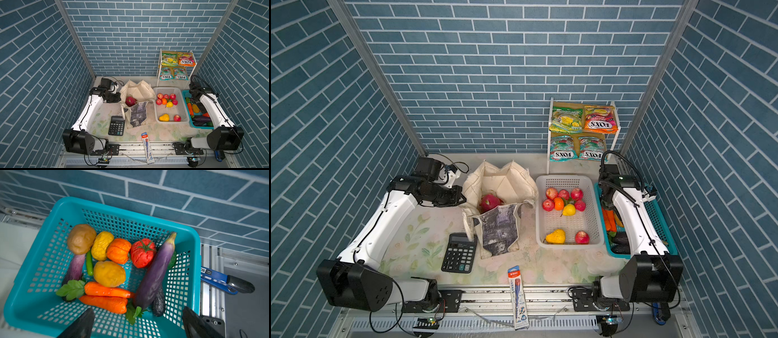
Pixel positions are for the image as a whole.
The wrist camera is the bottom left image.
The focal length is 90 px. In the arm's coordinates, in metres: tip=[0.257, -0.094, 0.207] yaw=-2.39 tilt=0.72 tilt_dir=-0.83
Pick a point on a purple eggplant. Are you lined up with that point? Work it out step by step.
Purple eggplant: at (155, 271)
Spot straight below the gripper: (134, 294)
Offset right in the image ≈ 0.049 m
Offset up in the image ≈ 0.050 m
Image right, in the arm's axes = (cos(yaw), sin(yaw)) = (cos(-2.39), sin(-2.39)) = (-0.731, -0.683)
Image up, in the arm's axes = (-sin(yaw), cos(yaw)) = (0.683, -0.731)
Move = offset right · image right + offset up · image up = 0.049 · (-0.731, -0.683) + 0.050 · (0.683, -0.731) = (-0.002, -0.070) m
New position = tip + move = (0.257, -0.094) + (-0.002, -0.070) = (0.255, -0.164) m
Length of the move = √((-0.002)² + (-0.070)²) = 0.070 m
Lined up (within 0.02 m)? 0.070 ≥ 0.02, so no
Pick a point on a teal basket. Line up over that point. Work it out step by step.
Teal basket: at (43, 227)
Spot straight below the gripper: (134, 294)
Offset right in the image ≈ -0.200 m
Offset up in the image ≈ 0.136 m
Image right, in the arm's axes = (cos(yaw), sin(yaw)) = (cos(-2.39), sin(-2.39)) = (-0.731, -0.683)
Image up, in the arm's axes = (-sin(yaw), cos(yaw)) = (0.683, -0.731)
Move = offset right · image right + offset up · image up = -0.200 · (-0.731, -0.683) + 0.136 · (0.683, -0.731) = (0.239, 0.037) m
New position = tip + move = (0.257, -0.094) + (0.239, 0.037) = (0.496, -0.057) m
Length of the move = √(0.239² + 0.037²) = 0.242 m
Lined up already (within 0.02 m)? 0.242 ≥ 0.02, so no
